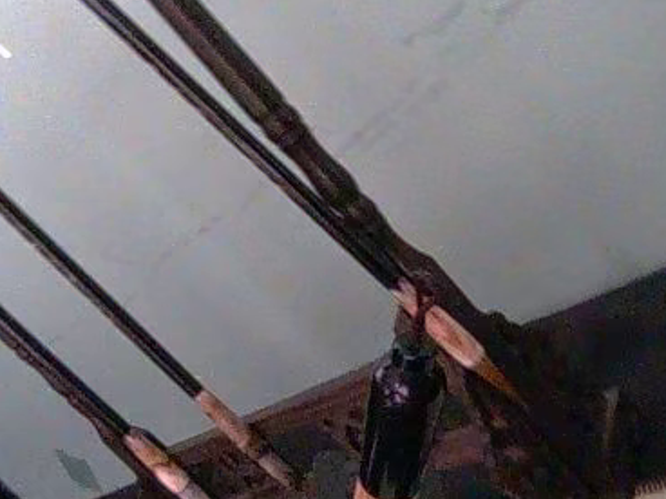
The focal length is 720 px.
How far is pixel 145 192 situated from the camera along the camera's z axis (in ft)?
1.730

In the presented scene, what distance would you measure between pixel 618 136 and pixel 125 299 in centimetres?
42.7

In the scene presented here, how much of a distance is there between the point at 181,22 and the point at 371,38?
177 millimetres

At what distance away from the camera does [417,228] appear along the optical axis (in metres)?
0.448

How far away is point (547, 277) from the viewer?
42.7 centimetres

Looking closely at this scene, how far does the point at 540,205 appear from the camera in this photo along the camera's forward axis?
0.402 meters

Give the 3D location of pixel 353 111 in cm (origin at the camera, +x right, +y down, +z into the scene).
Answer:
(1.2, -8.0, 41.4)

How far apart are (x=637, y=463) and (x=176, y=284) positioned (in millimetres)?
387

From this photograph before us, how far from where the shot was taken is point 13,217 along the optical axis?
0.312 metres

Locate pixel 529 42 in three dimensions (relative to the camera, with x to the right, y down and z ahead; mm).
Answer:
(97, -103, 350)

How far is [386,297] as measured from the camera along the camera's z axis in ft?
1.613

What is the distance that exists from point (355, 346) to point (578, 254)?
0.189 meters

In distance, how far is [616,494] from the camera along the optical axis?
0.274 metres

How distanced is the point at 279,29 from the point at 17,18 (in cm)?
19.5

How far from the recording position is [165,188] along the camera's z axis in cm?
51.6

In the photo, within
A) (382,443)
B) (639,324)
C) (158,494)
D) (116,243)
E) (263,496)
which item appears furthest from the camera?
(116,243)

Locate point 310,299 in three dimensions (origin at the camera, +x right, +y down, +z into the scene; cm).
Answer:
(-1.6, 3.7, 52.5)

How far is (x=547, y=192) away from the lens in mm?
395

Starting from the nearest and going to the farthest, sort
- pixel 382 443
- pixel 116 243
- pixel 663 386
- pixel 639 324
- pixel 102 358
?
1. pixel 382 443
2. pixel 663 386
3. pixel 639 324
4. pixel 116 243
5. pixel 102 358

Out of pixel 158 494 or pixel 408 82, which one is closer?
pixel 408 82

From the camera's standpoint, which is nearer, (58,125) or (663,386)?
(663,386)

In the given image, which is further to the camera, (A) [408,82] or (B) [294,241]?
(B) [294,241]

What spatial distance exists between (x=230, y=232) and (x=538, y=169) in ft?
0.749
